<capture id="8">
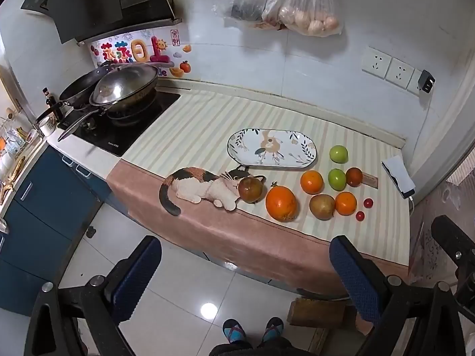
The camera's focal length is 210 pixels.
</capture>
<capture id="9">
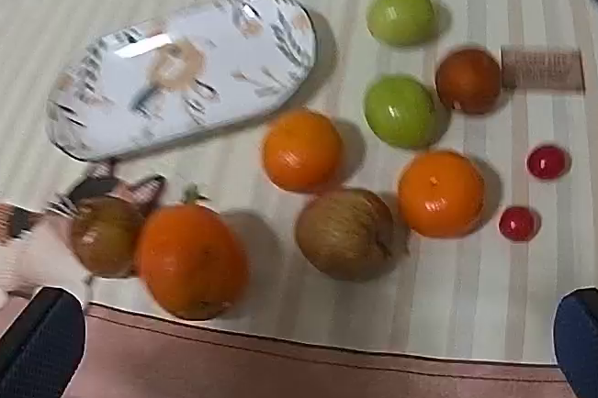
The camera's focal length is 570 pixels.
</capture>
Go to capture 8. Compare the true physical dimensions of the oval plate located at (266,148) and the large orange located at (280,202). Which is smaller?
the large orange
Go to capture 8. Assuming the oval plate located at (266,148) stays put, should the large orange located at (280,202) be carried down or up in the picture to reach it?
up
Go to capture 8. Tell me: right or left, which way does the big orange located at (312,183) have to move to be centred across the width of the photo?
left
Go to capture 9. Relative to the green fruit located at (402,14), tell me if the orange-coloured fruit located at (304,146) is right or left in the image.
left
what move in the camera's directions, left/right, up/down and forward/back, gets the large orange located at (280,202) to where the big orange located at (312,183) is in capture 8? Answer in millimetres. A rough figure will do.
98 mm to the right, then 43 mm up, then 61 mm forward
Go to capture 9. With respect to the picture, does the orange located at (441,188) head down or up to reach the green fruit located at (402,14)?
up
